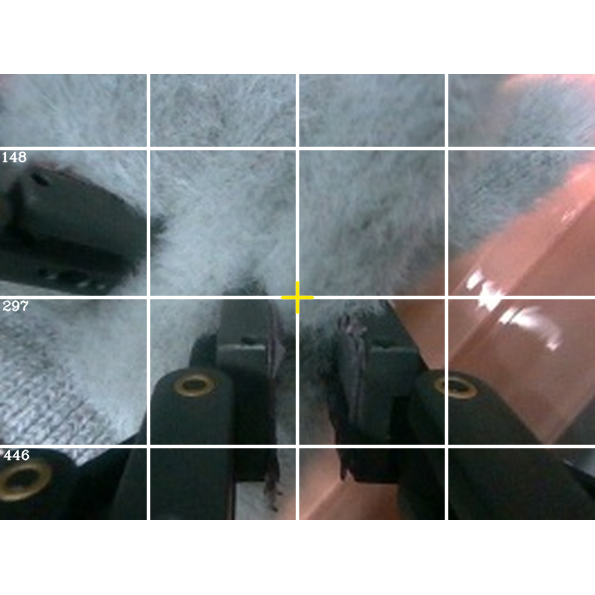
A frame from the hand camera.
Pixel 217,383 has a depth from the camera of 7 centimeters.
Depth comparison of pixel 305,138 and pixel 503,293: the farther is pixel 503,293.
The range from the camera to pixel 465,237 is 10 centimeters.
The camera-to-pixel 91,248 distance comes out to 9 centimeters.
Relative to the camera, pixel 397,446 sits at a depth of 8 centimeters.
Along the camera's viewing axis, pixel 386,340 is 8 centimeters out.
